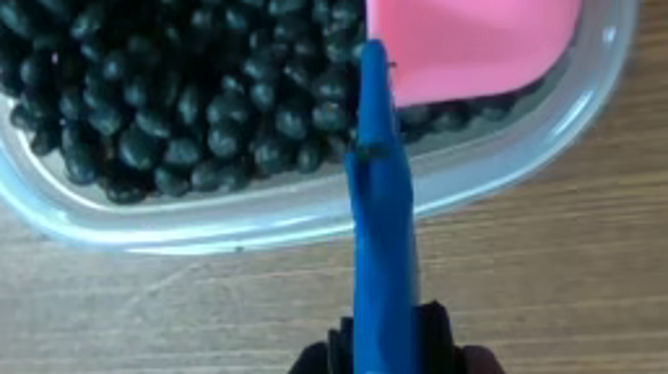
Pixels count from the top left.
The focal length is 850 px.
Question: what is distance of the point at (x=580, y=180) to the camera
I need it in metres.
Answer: 0.236 metres.

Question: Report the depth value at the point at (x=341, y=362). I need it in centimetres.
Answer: 8.8 centimetres.

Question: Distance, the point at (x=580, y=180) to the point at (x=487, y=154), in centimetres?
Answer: 7.2 centimetres.

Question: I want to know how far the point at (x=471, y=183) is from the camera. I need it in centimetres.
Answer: 17.7 centimetres.

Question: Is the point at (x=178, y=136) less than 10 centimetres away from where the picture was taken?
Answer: No.

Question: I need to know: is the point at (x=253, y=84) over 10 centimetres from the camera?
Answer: Yes.

